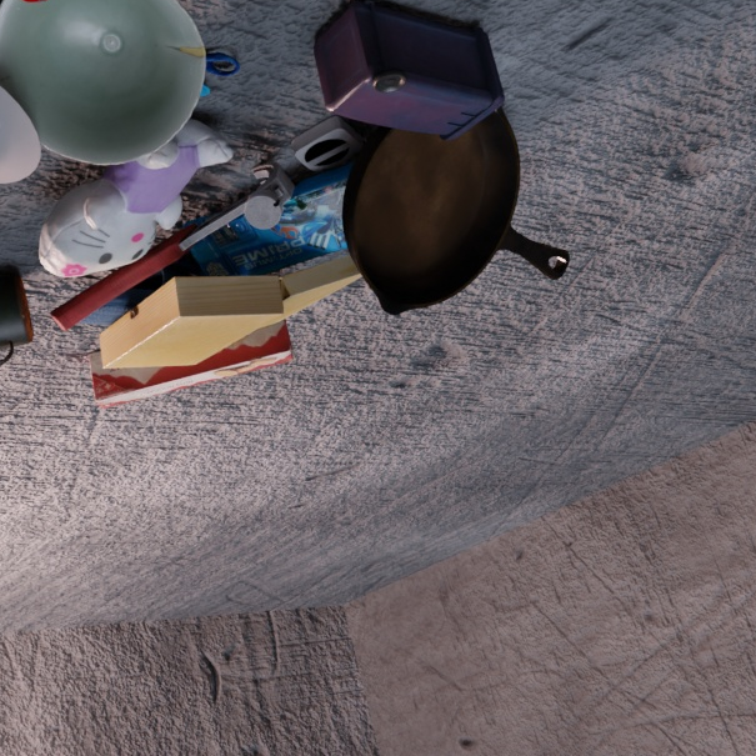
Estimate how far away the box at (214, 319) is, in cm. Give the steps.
Edges: (111, 369), (334, 257)
Actual size: about 28.8 cm
Size in pixels = sqrt((334 - 111)^2 + (369 - 257)^2) = 250 px
Focal length: about 1150 px
Distance = focal length * actual size / size in pixels = 1150 * 28.8 / 250 = 132.5 cm
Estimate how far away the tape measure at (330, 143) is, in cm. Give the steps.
Edges: (297, 162), (353, 128)
Actual size: about 6.9 cm
Size in pixels = sqrt((353 - 297)^2 + (162 - 128)^2) = 66 px
Distance = focal length * actual size / size in pixels = 1150 * 6.9 / 66 = 120.2 cm
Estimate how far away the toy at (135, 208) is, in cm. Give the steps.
Edges: (39, 263), (232, 150)
Actual size: about 22.0 cm
Size in pixels = sqrt((232 - 39)^2 + (263 - 150)^2) = 224 px
Distance = focal length * actual size / size in pixels = 1150 * 22.0 / 224 = 112.9 cm
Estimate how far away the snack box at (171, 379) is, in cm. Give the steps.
Edges: (92, 382), (292, 348)
Actual size: about 27.3 cm
Size in pixels = sqrt((292 - 92)^2 + (382 - 348)^2) = 203 px
Distance = focal length * actual size / size in pixels = 1150 * 27.3 / 203 = 154.7 cm
